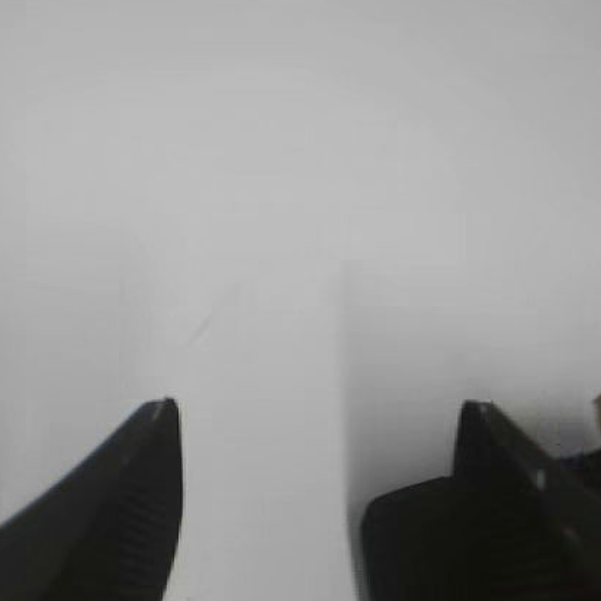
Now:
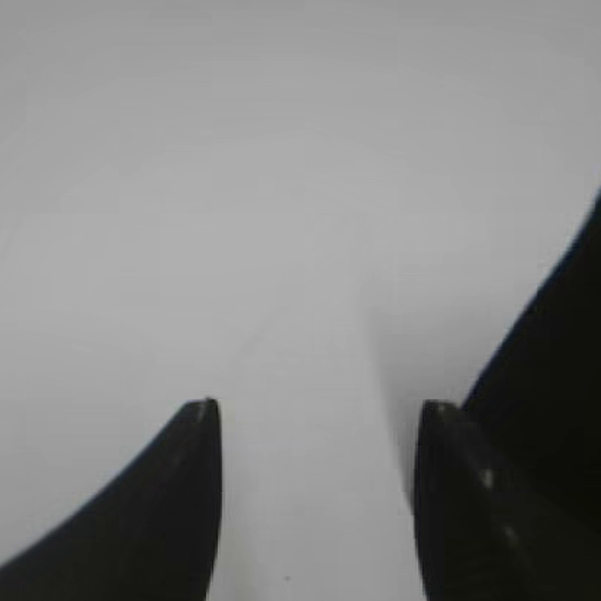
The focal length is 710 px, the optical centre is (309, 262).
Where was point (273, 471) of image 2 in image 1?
[305, 516]
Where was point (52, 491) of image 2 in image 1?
hidden
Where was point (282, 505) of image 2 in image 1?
[308, 557]
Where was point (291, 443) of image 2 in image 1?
[325, 486]
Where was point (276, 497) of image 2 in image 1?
[304, 546]
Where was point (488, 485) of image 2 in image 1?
on the gripper
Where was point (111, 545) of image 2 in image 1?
on the gripper
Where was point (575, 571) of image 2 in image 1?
on the gripper
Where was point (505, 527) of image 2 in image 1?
on the gripper
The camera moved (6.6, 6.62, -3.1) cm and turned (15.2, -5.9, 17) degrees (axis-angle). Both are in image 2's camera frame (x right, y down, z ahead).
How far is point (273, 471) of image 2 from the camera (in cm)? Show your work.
In image 1: (305, 516)
Lens distortion: small
Without the rotation = (305, 516) rotated by (-15.2, 5.9, -17) degrees = (500, 735)
Parallax in y = 735 - 471 = 264 px
Pixels from centre = 735 - 262 = 473 px
Depth = (focal length × move down - pixels from centre × move ahead) / parallax = (710 × 6.62 - 473 × (-3.1)) / 264 = (4700.2 - (-1466.3)) / 264 = 6166.5 / 264 = 23.4 cm
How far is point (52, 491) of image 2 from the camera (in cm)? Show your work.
In image 1: hidden, so can't triangulate
Depth by eye ≈ 21.4 cm
